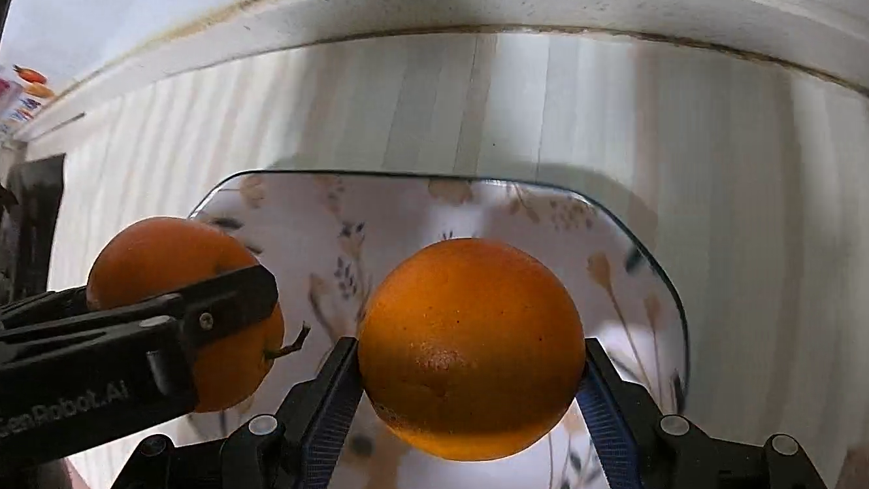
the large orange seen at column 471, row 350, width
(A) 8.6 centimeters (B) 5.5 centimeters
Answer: (B) 5.5 centimeters
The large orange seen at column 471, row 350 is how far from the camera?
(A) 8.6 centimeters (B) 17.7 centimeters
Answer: (A) 8.6 centimeters
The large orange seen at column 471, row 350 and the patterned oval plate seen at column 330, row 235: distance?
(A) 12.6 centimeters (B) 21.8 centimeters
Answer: (A) 12.6 centimeters
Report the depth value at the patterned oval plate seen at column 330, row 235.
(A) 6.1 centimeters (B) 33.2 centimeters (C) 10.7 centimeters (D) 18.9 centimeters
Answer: (D) 18.9 centimeters
